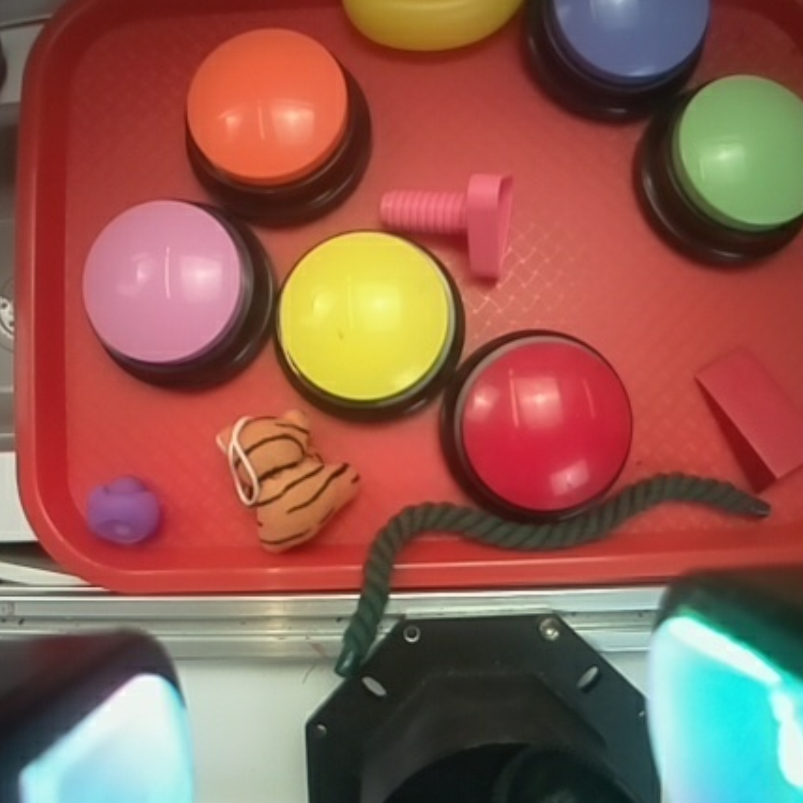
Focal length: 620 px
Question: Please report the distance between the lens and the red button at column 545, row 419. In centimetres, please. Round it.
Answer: That's 26 centimetres.

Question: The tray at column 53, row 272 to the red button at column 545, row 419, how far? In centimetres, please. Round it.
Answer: I'd say 25 centimetres.

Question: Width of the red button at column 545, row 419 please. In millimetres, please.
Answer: I'd put it at 79 millimetres.

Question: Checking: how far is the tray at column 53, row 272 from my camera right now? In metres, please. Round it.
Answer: About 0.29 metres.

